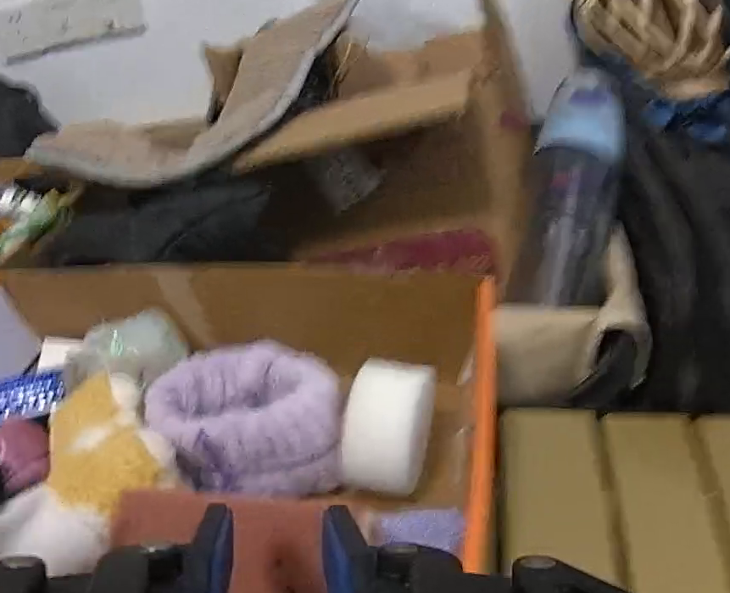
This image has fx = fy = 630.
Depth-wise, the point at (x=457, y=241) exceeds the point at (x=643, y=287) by 8.4 cm.
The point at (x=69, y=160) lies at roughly 47.5 cm from the camera.
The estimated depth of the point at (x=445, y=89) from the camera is 41.6 cm.
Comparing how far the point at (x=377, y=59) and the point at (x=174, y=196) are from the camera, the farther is the point at (x=377, y=59).
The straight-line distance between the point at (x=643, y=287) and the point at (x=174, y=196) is 31.6 cm.
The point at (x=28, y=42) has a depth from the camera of 81.4 cm.
